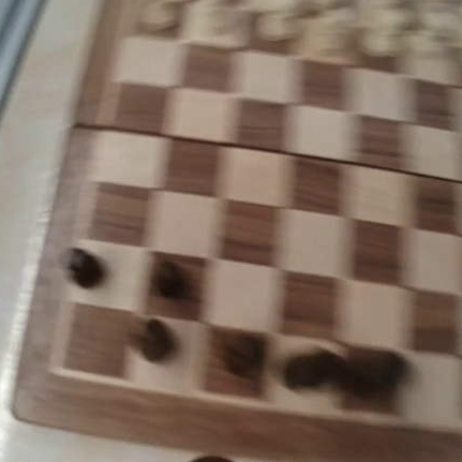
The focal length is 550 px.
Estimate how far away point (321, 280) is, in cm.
24.8
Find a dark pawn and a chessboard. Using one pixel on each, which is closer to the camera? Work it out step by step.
Dark pawn: at (86, 268), depth ≈ 22.6 cm
Chessboard: at (291, 271), depth ≈ 24.9 cm
Depths: 22.6 < 24.9
Closer: dark pawn
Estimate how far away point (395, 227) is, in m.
0.256
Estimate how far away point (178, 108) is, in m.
0.273
